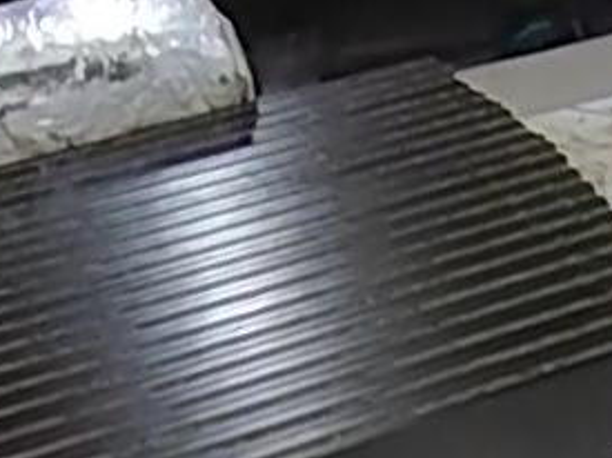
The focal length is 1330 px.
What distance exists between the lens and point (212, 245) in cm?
64.7

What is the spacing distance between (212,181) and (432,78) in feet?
0.472

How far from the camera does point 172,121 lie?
763mm

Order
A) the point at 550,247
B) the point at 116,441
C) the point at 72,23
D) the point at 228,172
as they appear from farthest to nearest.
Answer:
the point at 72,23 → the point at 228,172 → the point at 550,247 → the point at 116,441

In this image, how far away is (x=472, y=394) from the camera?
0.492 metres

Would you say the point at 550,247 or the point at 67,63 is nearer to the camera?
the point at 550,247

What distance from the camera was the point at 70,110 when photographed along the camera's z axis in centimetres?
74.8

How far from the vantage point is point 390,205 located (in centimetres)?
63.6

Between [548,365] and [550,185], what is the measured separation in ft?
0.461

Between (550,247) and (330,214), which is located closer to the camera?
(550,247)

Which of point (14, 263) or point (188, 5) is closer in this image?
point (14, 263)

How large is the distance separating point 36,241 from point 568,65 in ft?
1.272

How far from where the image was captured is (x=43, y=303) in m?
0.619

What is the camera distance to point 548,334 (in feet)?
1.678

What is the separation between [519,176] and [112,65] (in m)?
0.248

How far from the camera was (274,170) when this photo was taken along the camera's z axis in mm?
688

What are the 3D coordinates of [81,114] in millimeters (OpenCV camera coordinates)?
(-126, -64, 755)

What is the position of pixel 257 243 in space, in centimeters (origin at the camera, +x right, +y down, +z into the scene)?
(-2.3, 0.7, 63.6)

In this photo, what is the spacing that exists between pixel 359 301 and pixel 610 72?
0.339 meters

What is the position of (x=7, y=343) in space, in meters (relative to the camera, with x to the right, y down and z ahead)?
(-0.128, 0.049, 0.585)

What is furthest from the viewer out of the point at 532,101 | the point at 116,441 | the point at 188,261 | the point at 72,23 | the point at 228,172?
the point at 532,101

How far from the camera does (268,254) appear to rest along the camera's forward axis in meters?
0.625

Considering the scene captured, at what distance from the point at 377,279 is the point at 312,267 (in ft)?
0.110
